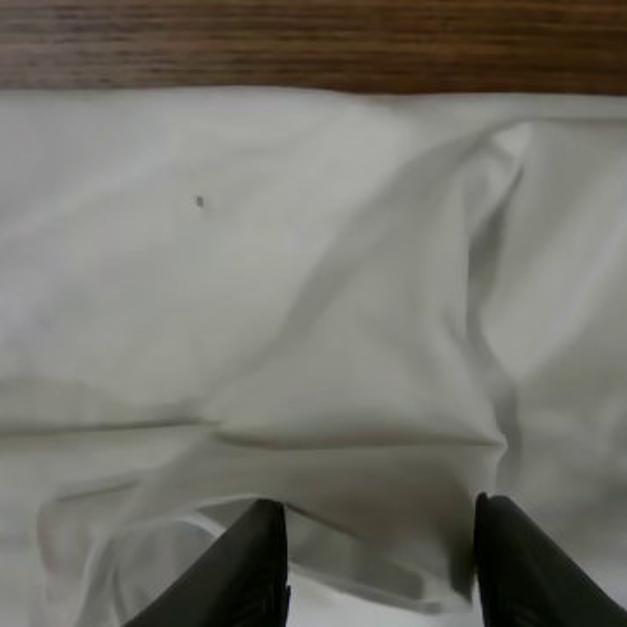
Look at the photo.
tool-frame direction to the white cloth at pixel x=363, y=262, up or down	up
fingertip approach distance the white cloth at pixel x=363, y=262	4.8 cm
